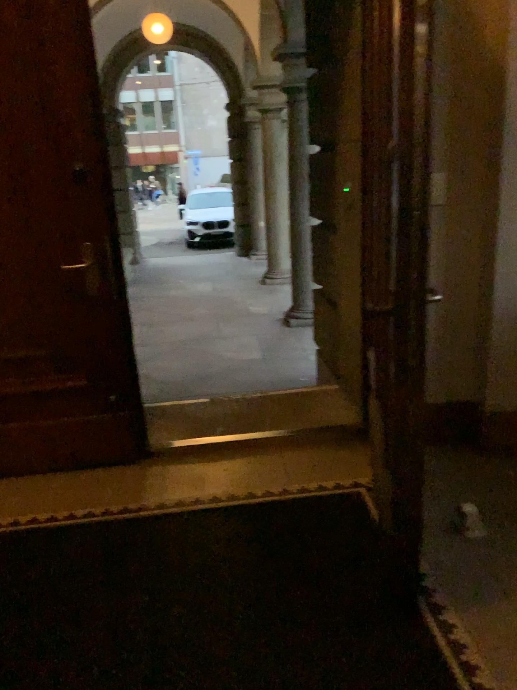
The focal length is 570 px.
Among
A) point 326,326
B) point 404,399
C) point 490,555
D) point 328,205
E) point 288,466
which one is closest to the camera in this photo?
point 404,399

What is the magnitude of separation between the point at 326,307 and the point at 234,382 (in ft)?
3.25

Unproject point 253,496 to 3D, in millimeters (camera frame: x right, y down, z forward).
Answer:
(-19, 711, 2557)

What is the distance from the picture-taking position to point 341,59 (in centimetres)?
289

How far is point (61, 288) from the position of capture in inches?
104

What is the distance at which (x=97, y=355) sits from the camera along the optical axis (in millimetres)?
2746

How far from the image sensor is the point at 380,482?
1942 millimetres

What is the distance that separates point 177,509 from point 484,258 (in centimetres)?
182

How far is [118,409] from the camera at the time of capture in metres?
2.84

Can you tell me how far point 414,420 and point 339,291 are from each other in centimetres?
170

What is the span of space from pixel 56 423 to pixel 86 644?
124cm

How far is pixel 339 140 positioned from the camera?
10.1 feet

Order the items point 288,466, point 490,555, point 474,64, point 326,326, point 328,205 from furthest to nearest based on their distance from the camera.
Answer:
point 326,326, point 328,205, point 288,466, point 474,64, point 490,555

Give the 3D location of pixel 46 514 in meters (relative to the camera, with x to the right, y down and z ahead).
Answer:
(-0.93, 0.78, 2.50)

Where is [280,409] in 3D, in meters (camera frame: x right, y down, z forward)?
(0.13, 0.42, 3.34)

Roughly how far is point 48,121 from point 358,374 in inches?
76.0

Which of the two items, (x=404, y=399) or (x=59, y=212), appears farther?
(x=59, y=212)

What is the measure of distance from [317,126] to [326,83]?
0.99 feet

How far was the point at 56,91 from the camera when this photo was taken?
7.83 feet

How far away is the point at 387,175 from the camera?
1521 mm

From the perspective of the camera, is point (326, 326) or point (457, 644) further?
point (326, 326)

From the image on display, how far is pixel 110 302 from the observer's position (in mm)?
2699

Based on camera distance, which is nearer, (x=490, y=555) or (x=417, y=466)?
(x=417, y=466)
